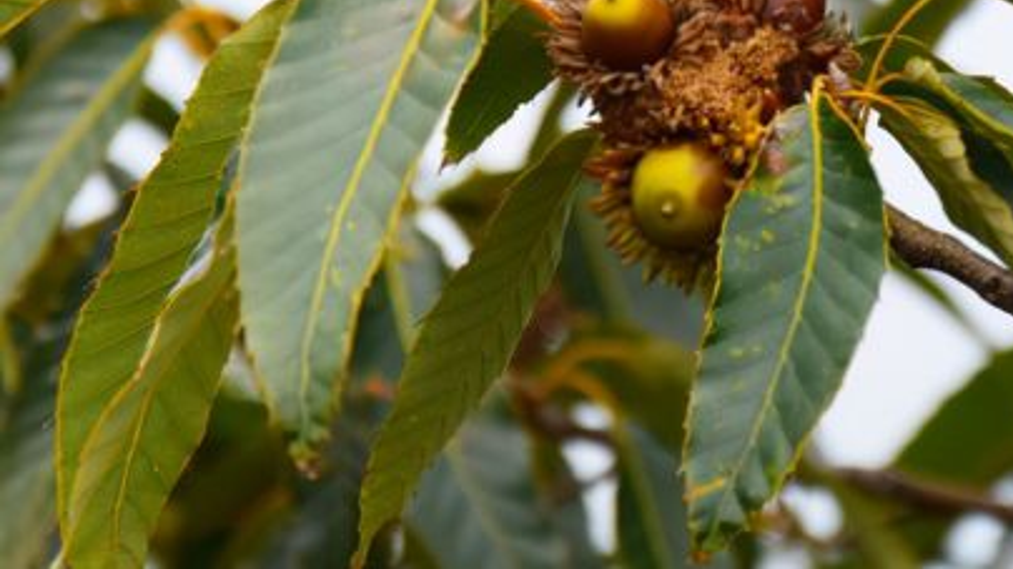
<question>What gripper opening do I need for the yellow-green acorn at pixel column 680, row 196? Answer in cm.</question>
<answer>Maybe 1.9 cm.</answer>
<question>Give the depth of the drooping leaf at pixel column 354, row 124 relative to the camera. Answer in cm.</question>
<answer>It's roughly 56.4 cm from the lens.</answer>
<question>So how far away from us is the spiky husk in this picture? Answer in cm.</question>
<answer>Roughly 63.7 cm.</answer>
